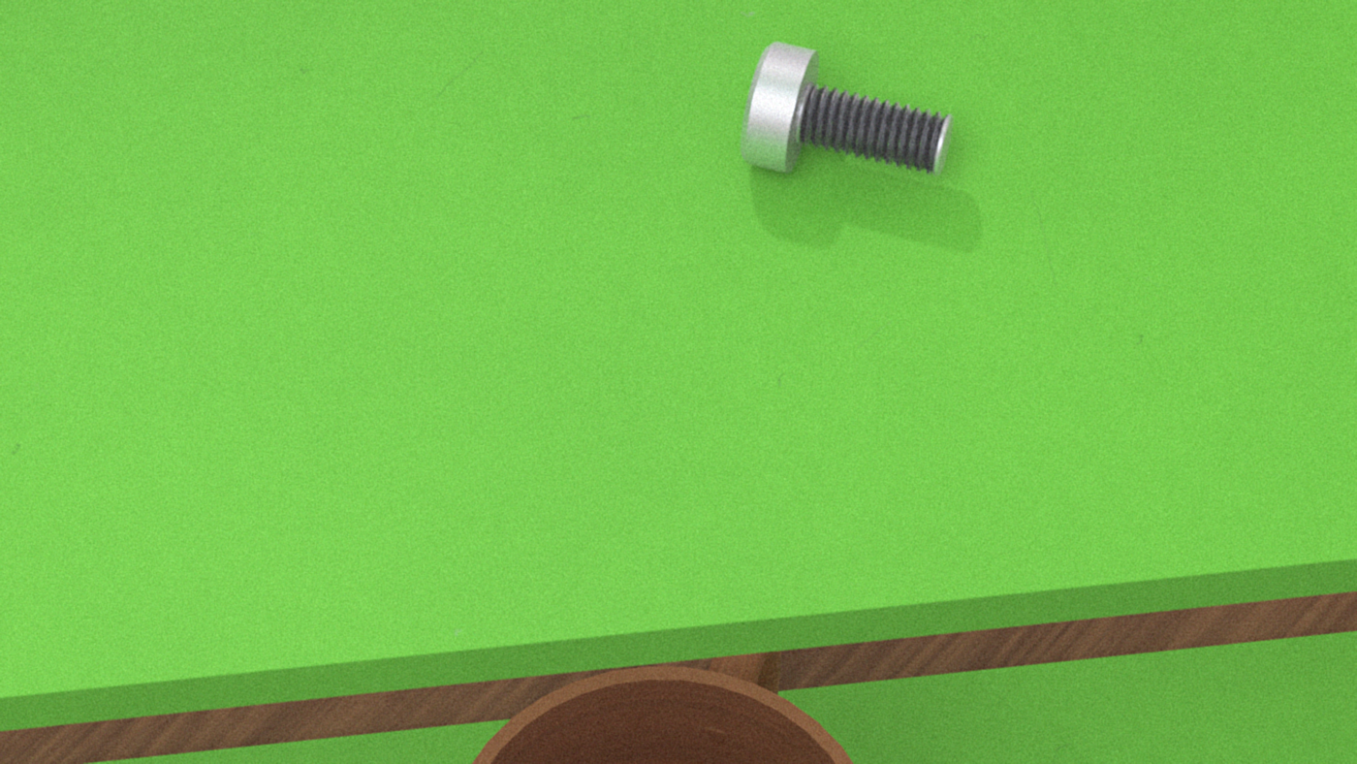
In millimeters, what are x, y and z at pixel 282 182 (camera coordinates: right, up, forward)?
(-60, 30, 620)

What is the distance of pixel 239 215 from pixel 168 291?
17 mm

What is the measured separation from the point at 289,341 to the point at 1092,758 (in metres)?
0.33

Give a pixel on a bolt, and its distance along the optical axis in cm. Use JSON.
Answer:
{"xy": [832, 118], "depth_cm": 61.4}

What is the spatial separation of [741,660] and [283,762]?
0.435 ft

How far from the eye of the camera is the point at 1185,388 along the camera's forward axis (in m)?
0.60

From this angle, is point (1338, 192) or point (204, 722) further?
point (204, 722)

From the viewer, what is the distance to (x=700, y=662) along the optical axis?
0.90 meters

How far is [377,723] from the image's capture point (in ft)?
2.93

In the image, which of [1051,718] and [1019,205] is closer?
[1019,205]

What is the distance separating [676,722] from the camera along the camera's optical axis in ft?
2.58

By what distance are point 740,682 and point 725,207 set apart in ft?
0.58

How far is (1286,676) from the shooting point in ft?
2.93

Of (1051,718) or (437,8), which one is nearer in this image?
(437,8)

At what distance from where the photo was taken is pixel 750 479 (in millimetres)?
589

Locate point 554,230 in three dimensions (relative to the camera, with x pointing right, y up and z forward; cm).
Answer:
(-1.9, 2.3, 61.5)

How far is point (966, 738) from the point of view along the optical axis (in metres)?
0.88

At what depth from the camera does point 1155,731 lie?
0.89 metres
